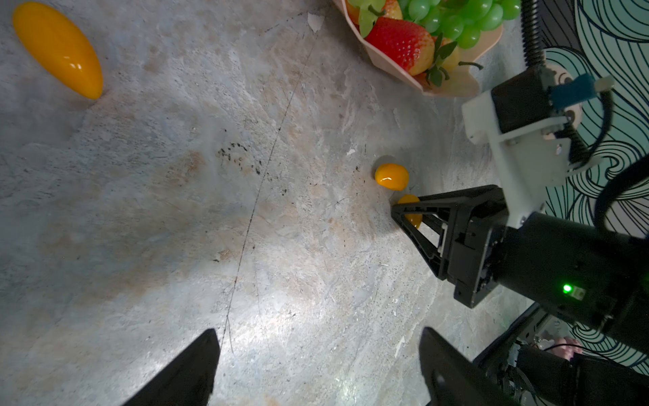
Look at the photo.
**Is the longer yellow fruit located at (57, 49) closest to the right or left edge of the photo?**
left

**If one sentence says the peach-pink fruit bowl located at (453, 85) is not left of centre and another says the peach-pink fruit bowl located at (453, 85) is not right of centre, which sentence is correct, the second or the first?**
the first

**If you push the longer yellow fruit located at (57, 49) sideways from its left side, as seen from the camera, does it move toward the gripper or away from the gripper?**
toward the gripper

